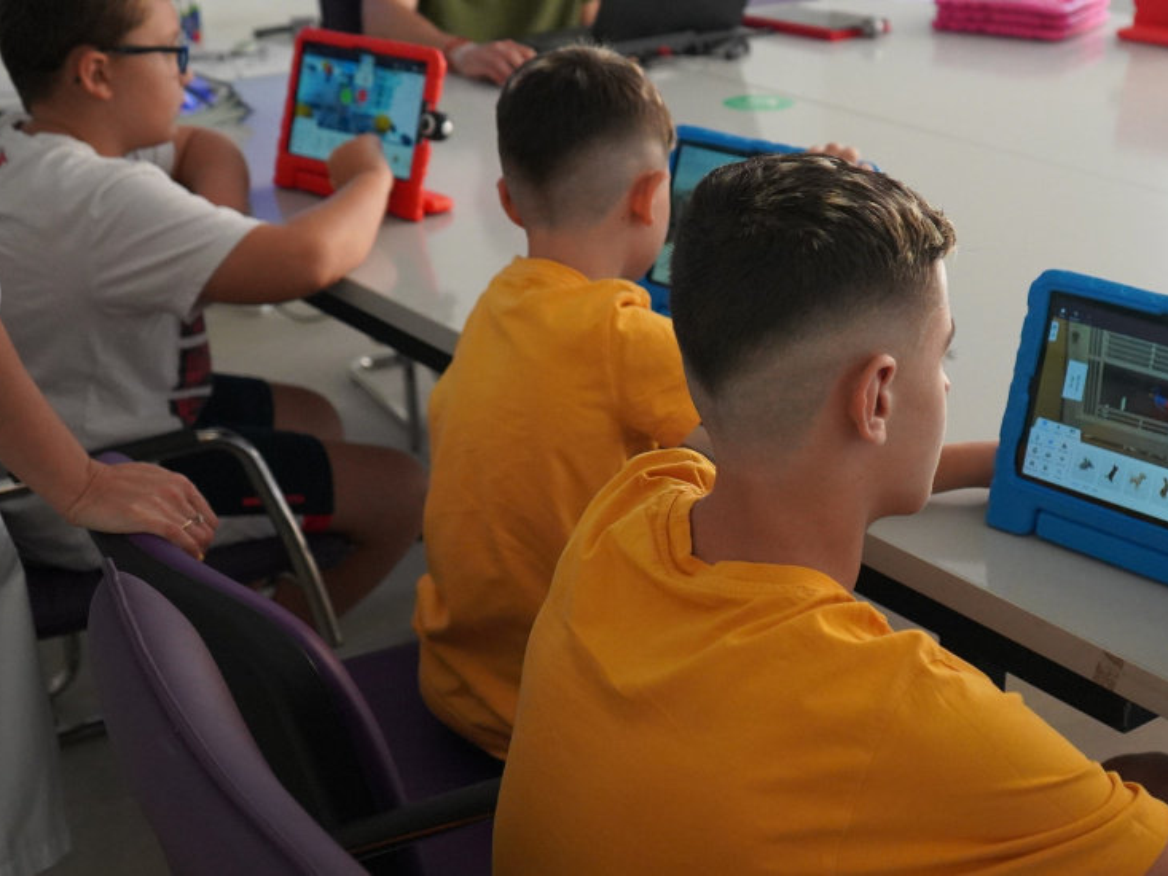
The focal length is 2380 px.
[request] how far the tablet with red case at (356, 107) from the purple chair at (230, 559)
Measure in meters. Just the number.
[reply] 0.76
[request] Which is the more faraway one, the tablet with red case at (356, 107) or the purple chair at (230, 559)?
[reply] tablet with red case
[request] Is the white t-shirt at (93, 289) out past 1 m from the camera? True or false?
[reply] true
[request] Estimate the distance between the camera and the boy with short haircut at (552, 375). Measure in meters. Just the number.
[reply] 2.40
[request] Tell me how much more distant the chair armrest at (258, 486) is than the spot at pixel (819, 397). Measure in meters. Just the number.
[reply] 0.76
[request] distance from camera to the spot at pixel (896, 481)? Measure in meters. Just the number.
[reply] 1.95
